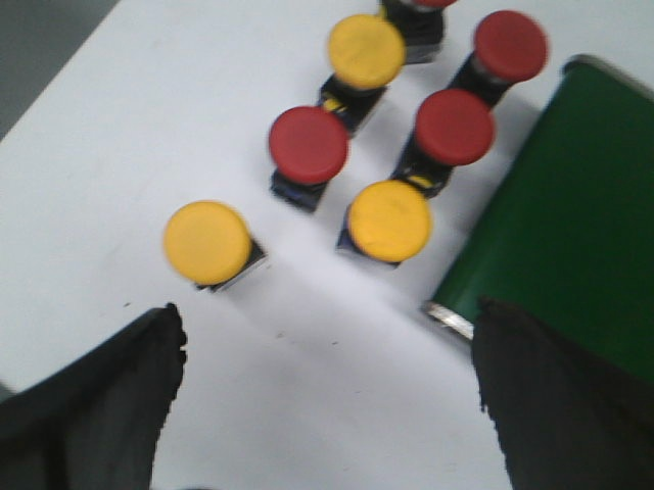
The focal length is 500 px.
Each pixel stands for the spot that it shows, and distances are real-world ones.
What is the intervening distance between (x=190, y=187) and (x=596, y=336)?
0.23 meters

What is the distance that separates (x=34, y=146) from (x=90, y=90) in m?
0.05

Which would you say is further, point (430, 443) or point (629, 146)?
point (430, 443)

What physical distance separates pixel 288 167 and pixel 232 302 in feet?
0.33

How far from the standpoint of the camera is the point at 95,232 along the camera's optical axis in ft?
0.96

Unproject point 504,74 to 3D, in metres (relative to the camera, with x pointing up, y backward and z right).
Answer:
(0.072, -0.246, 0.086)

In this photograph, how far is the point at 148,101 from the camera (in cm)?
30.8

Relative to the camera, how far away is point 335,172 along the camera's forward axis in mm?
233

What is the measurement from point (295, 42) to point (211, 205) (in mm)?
149

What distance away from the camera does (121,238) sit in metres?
0.29

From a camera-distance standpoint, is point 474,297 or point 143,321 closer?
point 143,321

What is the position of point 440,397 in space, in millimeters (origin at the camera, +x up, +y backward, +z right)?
(-100, -288, 65)

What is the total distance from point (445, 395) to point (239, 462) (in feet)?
0.39

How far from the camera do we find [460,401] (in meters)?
0.29

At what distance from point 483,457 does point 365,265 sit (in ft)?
0.41

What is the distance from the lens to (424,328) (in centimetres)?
29.5

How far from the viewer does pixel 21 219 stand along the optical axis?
0.29 meters

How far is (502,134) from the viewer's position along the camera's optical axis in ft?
1.04

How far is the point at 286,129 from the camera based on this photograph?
234mm

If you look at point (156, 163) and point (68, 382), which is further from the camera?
point (156, 163)

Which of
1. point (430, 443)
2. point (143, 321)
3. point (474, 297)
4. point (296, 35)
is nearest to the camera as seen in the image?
point (143, 321)

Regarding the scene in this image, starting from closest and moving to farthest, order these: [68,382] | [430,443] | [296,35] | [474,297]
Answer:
[68,382], [474,297], [430,443], [296,35]

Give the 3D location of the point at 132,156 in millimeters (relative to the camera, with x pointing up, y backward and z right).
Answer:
(39, -301, -117)
